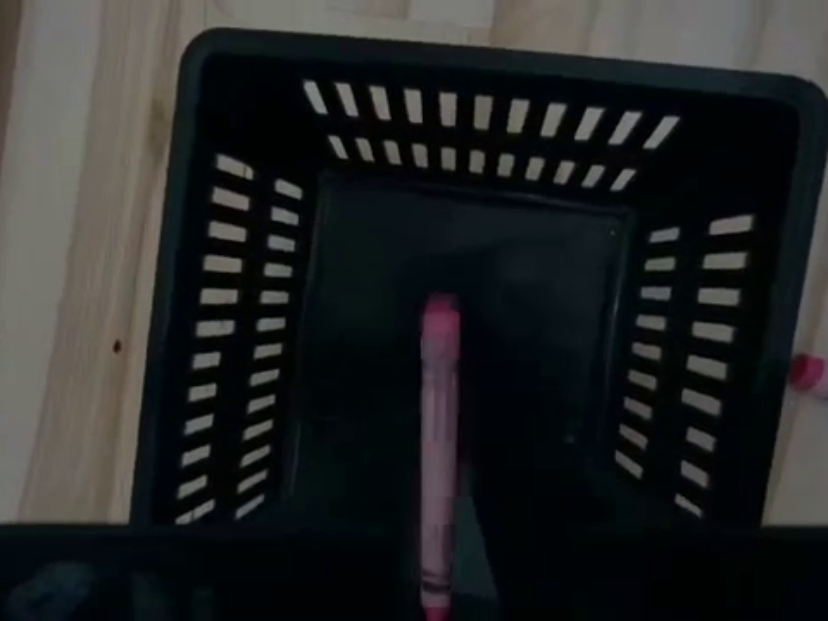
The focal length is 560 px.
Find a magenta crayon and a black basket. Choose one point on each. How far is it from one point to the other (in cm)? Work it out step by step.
Magenta crayon: pixel (821, 378), depth ≈ 13.7 cm
Black basket: pixel (580, 190), depth ≈ 13.8 cm
Gap in the image plane ≈ 7.6 cm
Depth gap = 13.8 - 13.7 = 0.1 cm
Total distance = √(gap in the image plane² + depth gap²) = √(7.6² + 0.1²) = 7.6 cm
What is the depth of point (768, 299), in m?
0.093
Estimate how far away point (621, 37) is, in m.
0.143
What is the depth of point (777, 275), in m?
0.092
